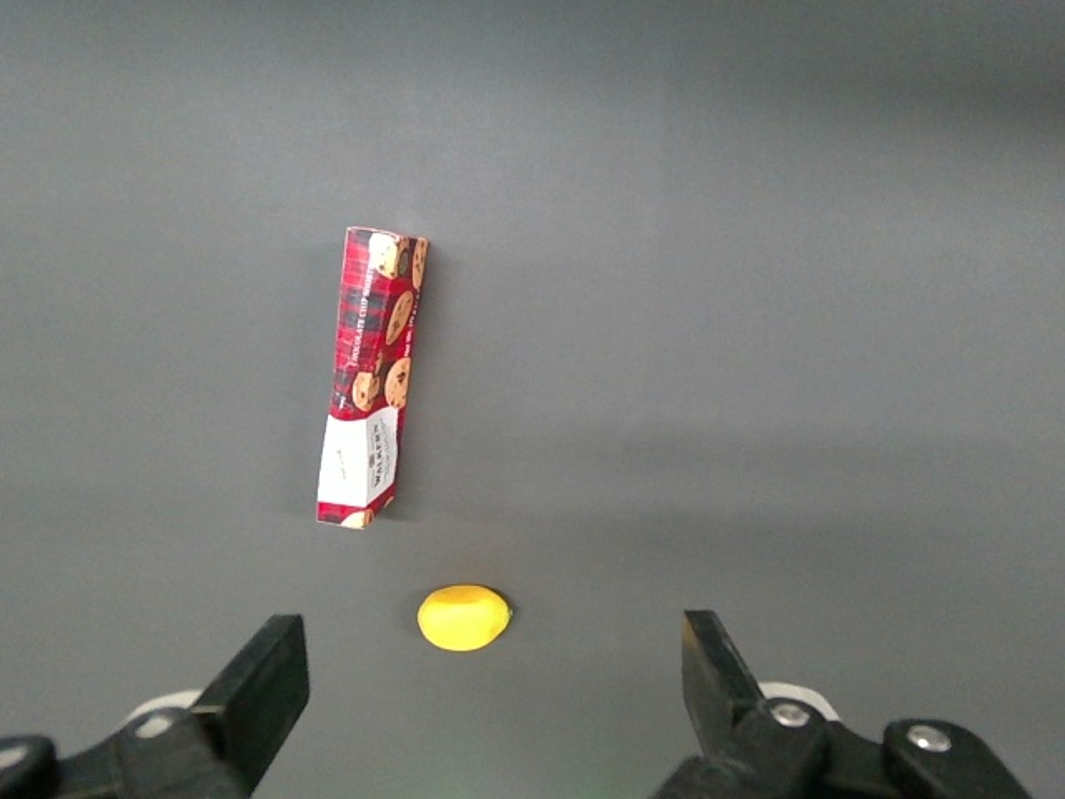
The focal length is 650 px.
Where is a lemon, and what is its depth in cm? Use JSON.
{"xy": [460, 616], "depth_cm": 56.7}
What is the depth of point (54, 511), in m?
0.579
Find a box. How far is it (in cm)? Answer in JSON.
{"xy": [383, 270], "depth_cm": 46.6}
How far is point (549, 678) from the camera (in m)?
0.625
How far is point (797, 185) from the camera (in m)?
0.532
